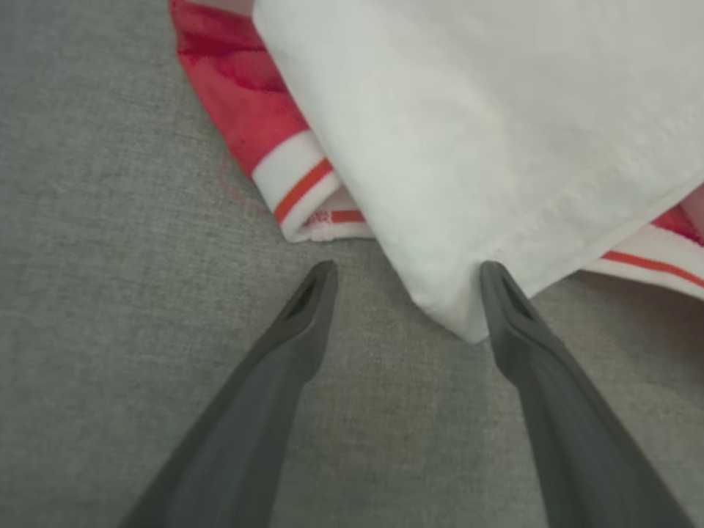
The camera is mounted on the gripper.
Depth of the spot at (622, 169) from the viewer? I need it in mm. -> 82 millimetres
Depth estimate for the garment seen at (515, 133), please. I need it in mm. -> 89 millimetres
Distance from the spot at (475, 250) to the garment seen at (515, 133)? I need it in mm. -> 33 millimetres
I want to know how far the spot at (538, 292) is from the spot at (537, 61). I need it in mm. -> 67 millimetres
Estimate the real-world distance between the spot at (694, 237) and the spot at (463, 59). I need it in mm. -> 93 millimetres
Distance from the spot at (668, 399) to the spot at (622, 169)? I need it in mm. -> 84 millimetres
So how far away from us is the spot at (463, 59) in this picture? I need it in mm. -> 86 millimetres
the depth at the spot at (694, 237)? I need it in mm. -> 99 millimetres
